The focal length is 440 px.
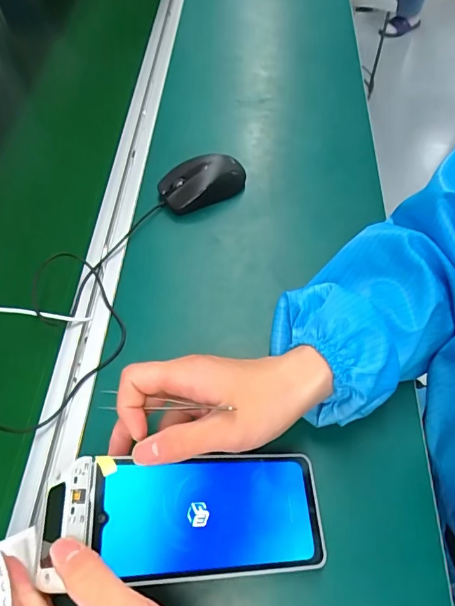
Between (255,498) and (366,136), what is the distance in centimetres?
49.7

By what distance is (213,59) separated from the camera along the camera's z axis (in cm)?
74.5

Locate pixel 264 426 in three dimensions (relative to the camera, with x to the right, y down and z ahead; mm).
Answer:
(25, 85, 300)

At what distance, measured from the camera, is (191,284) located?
0.46 meters

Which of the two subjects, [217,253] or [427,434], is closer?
[427,434]

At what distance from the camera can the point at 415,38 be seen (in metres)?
2.05

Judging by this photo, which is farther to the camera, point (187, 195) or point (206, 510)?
point (187, 195)

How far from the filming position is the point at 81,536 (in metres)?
0.28

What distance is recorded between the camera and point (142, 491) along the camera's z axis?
1.010 feet

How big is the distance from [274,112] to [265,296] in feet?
1.04

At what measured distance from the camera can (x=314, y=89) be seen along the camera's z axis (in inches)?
25.19

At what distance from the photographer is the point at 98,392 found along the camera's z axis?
1.309 ft

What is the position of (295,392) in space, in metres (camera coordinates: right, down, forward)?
(0.048, 0.064, 0.310)

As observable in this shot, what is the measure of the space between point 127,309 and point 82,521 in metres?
0.21

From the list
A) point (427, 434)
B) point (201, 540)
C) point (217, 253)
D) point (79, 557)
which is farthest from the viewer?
point (217, 253)

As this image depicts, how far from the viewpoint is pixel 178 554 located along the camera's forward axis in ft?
0.96

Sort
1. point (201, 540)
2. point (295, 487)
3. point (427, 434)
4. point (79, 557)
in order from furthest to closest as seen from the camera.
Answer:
point (427, 434), point (295, 487), point (201, 540), point (79, 557)

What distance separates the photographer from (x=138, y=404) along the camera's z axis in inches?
12.60

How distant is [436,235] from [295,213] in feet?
0.66

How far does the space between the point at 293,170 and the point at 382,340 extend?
31.0 centimetres

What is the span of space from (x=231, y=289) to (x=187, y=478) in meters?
0.20

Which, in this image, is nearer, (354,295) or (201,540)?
(201,540)

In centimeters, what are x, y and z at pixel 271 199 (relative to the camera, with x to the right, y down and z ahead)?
(5.5, -12.8, 54.1)
